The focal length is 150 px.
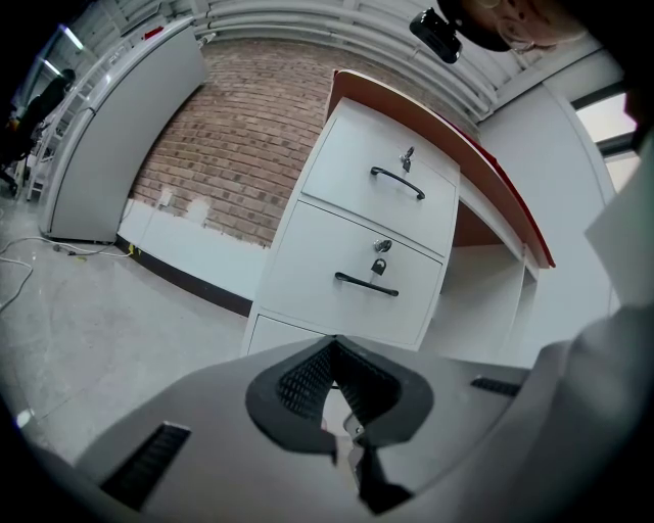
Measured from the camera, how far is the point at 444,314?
2.267 ft

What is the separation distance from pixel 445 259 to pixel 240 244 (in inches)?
32.90

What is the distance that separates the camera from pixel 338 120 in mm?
229

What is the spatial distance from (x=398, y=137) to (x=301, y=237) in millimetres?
282

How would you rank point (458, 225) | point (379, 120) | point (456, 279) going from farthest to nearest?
point (456, 279) → point (458, 225) → point (379, 120)

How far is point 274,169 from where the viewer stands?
75.4cm

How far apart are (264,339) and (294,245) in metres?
0.155

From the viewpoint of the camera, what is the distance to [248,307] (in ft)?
2.237

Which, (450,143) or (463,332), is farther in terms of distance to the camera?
(463,332)

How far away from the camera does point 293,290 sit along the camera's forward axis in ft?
0.732

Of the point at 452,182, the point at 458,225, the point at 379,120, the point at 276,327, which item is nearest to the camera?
the point at 276,327

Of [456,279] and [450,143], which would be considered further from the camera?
[456,279]

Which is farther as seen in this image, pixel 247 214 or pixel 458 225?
pixel 247 214

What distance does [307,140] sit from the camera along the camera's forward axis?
779 mm

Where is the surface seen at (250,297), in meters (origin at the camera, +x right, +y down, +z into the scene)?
(-0.391, 0.180, 0.696)

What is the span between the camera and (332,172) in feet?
0.749

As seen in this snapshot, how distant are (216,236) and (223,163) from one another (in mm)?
433

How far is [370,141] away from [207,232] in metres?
0.860

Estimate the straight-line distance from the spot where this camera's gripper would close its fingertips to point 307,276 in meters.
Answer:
0.128

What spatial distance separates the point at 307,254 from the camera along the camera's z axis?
0.740ft

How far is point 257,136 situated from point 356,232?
98.6 centimetres

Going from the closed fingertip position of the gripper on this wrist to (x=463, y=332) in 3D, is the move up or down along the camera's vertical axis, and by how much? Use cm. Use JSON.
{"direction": "down", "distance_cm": 28.0}

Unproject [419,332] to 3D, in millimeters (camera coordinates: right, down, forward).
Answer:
(175, 142, 266)

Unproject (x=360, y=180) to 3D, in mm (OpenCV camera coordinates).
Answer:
(49, -134, 237)

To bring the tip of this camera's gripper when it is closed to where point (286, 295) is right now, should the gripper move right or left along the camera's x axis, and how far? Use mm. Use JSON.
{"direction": "left", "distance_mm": 74}

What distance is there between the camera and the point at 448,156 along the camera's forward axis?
0.274 meters

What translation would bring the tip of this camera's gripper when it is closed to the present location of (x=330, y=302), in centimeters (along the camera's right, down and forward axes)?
(-0.8, 1.1, 12.3)
